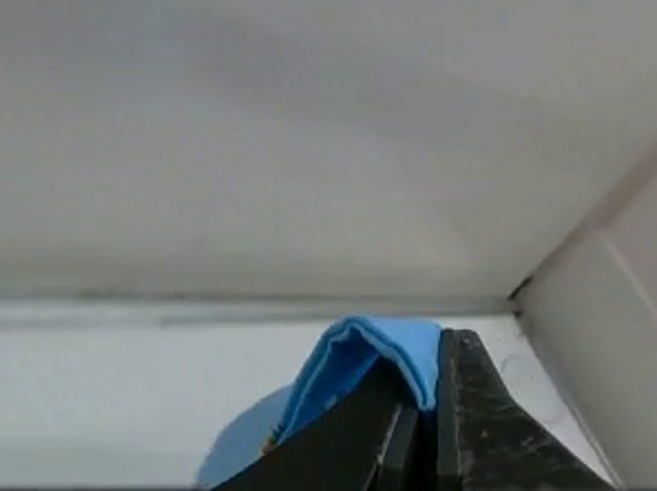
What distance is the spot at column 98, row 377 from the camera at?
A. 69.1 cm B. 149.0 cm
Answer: A
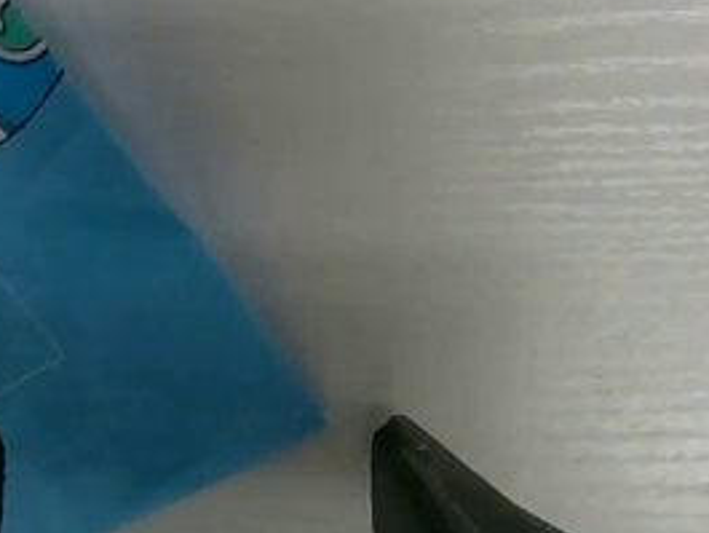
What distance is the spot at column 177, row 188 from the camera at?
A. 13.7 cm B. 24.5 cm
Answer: A
